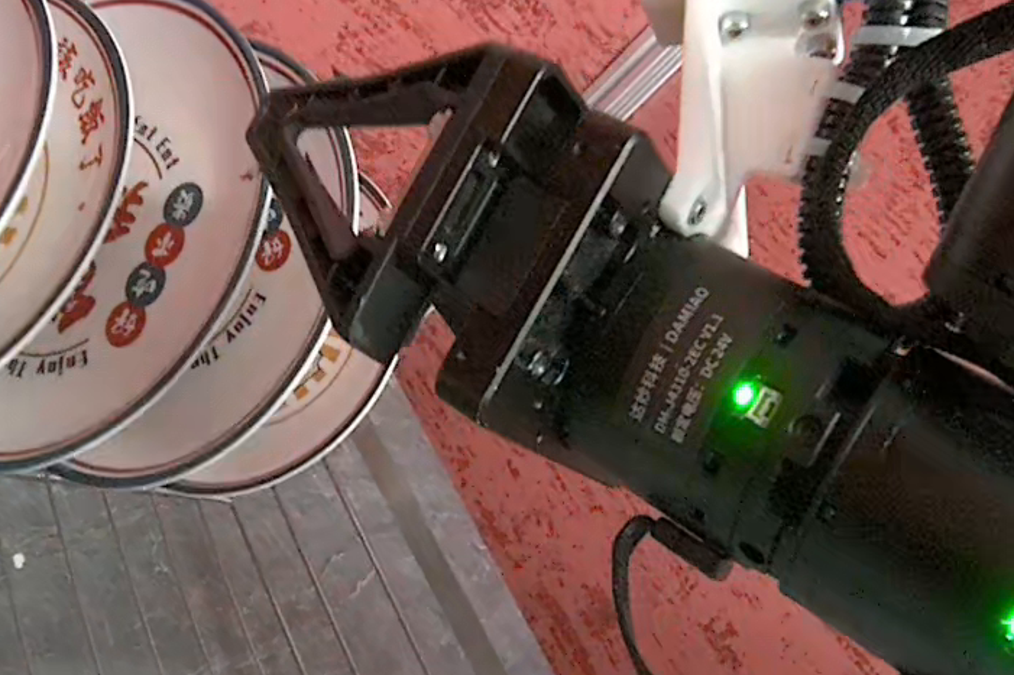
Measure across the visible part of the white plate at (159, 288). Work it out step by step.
Actual size ≈ 17.9 cm
Opposite edges: (34, 468), (216, 13)
Apparent size = sqrt((216 - 34)^2 + (468 - 13)^2) = 490 px
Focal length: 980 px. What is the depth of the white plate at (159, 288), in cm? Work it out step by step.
Distance from the camera = focal length * actual size / apparent size = 980 * 17.9 / 490 = 35.8 cm
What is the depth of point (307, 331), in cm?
39.0
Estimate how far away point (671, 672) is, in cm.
77.8
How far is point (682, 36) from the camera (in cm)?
23.1
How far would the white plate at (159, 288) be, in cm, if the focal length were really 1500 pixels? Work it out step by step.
Distance from the camera = focal length * actual size / apparent size = 1500 * 17.9 / 490 = 54.8 cm
